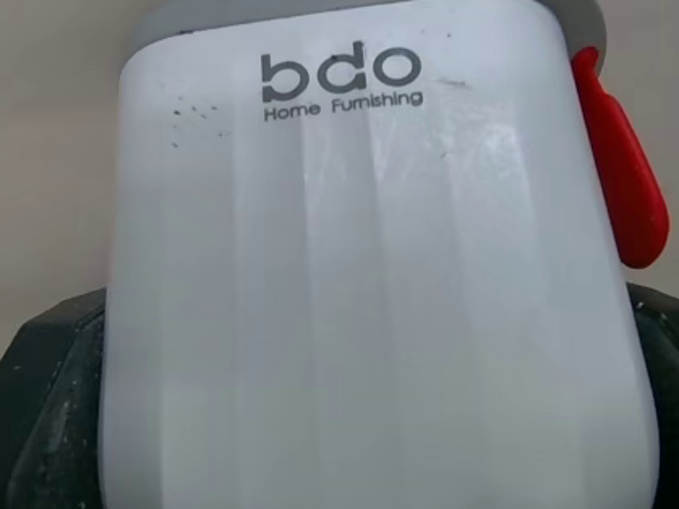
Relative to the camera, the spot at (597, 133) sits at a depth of 0.087 meters.
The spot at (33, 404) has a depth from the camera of 0.063 meters.
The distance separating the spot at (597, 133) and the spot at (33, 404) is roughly 0.077 meters.
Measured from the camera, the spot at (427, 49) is 0.076 meters away.
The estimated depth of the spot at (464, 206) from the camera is 0.068 meters.
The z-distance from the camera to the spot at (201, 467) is 0.061 meters.
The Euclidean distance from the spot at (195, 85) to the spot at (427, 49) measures 0.028 meters.
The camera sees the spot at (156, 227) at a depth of 0.071 meters.
